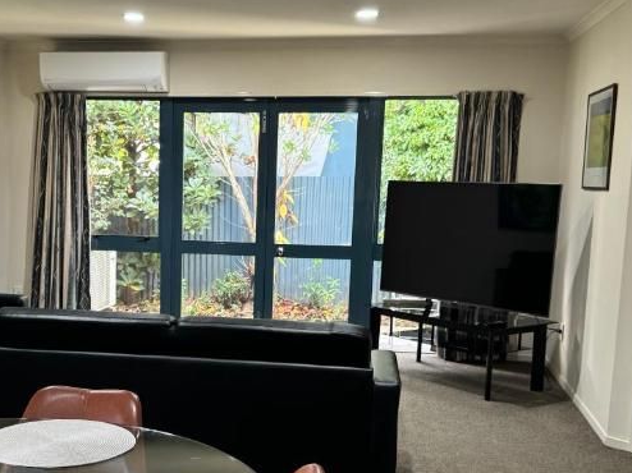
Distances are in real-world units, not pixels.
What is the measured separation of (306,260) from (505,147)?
179cm

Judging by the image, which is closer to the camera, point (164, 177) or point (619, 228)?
point (619, 228)

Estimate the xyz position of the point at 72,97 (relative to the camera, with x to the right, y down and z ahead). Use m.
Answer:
(-2.02, -1.15, 7.09)

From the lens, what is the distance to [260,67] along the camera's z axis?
23.4 feet

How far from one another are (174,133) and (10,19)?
67.4 inches

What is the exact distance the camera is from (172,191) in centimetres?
730

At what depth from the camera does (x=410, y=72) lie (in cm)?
708

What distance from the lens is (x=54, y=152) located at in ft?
23.3

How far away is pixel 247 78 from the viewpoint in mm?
7147

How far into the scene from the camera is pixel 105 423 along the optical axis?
2.48 m

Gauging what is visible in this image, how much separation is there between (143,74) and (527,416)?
384 centimetres

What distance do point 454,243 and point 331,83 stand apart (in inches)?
69.0

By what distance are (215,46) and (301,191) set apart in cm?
136

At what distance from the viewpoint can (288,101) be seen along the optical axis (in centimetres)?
722

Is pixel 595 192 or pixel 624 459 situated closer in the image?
pixel 624 459

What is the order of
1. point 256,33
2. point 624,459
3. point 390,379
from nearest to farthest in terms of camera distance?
point 390,379, point 624,459, point 256,33

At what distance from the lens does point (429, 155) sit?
7219 mm

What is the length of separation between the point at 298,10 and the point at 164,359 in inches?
115

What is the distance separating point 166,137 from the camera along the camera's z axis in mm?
7280

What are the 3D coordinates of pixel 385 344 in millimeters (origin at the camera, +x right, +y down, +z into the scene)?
(581, 927, 7441)

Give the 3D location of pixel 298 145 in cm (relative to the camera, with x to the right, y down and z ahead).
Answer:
(-16, -74, 725)

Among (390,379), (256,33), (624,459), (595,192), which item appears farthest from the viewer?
(256,33)

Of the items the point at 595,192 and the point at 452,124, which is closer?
the point at 595,192
